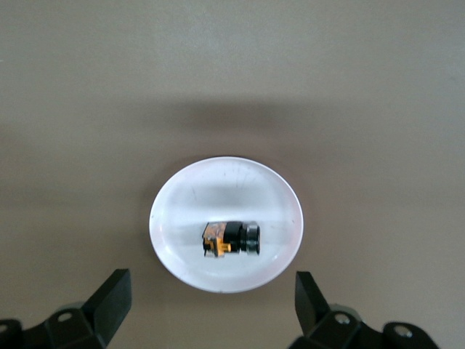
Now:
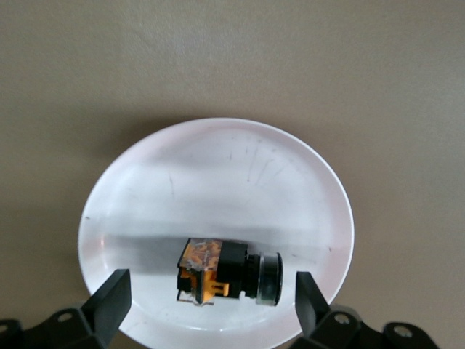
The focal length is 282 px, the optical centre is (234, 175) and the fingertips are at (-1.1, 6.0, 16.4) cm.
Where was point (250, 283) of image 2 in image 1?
[242, 243]
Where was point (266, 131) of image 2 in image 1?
[242, 160]
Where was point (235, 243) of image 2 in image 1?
[233, 222]
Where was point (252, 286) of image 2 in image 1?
[243, 244]
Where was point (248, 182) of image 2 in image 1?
[237, 187]
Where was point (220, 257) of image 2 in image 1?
[225, 231]
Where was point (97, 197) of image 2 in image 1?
[156, 205]
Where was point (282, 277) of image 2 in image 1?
[259, 238]
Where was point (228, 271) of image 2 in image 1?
[229, 238]
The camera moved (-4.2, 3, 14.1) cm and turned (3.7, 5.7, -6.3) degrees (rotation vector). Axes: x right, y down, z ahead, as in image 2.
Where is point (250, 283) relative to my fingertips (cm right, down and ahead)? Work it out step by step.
In image 1: (242, 243)
Lens distortion: small
Without the rotation = (242, 243) rotated by (-3.7, -5.7, 6.3) degrees = (205, 262)
Disparity in x = 205 − 250 = -45 px
Pixels from centre = 205 − 234 = -29 px
Depth = (focal length × move right − pixels from centre × move ahead) / disparity = (282 × (-4.2) − (-29) × 14.1) / (-45) = (-1184.4 − (-408.9)) / (-45) = -775.5 / (-45) = 17.2 cm
Right of the camera = (x − centre x) × depth / focal length = (250 − 234) × 17.2 / 282 = 1.0 cm
Down from the camera = (y − centre y) × depth / focal length = (283 − 175) × 17.2 / 282 = 6.6 cm
From the fingertips = (right, down, depth) − fingertips = (1.0, 6.6, 17.2) − (-1.1, 6.0, 16.4) = (2.1, 0.6, 0.8) cm
Between the fingers? maybe
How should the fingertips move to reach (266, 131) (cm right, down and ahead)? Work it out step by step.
In image 1: (242, 160)
Lens distortion: small
Without the rotation = (242, 160) rotated by (-3.7, -5.7, 6.3) degrees = (215, 178)
Disparity in x = 215 − 266 = -51 px
Pixels from centre = 215 − 234 = -19 px
Depth = (focal length × move right − pixels from centre × move ahead) / disparity = (282 × (-4.2) − (-19) × 14.1) / (-51) = (-1184.4 − (-267.9)) / (-51) = -916.5 / (-51) = 18.0 cm
Right of the camera = (x − centre x) × depth / focal length = (266 − 234) × 18.0 / 282 = 2.0 cm
Down from the camera = (y − centre y) × depth / focal length = (131 − 175) × 18.0 / 282 = -2.8 cm
From the fingertips = (right, down, depth) − fingertips = (2.0, -2.8, 18.0) − (-1.1, 6.0, 16.4) = (3.1, -8.8, 1.6) cm
Between the fingers? no
